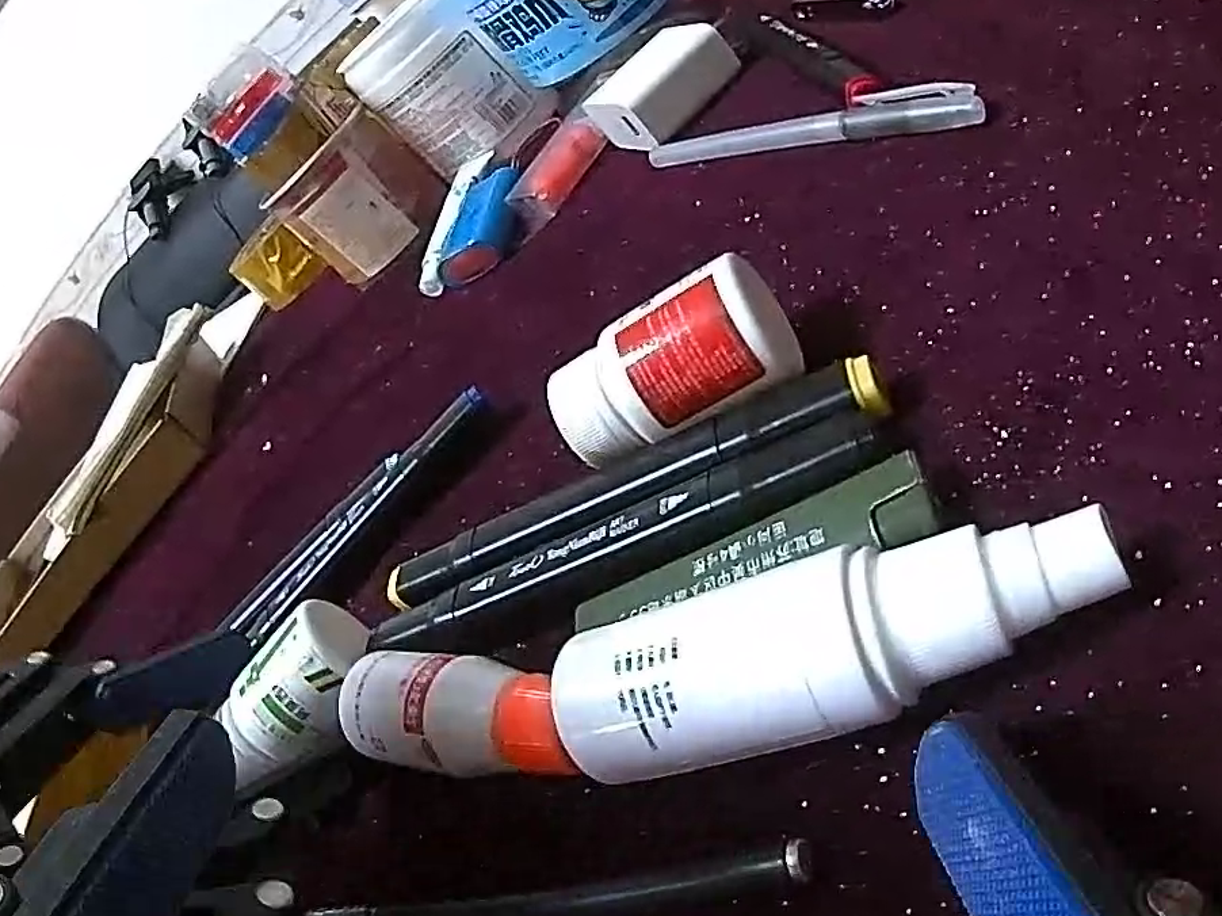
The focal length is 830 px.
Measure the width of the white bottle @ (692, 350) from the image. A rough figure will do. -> ~3 centimetres
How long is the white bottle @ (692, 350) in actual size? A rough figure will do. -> ~6 centimetres
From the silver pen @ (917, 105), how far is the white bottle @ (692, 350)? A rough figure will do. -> ~12 centimetres
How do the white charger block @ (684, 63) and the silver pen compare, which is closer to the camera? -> the silver pen
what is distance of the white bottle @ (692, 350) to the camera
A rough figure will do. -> ~18 centimetres
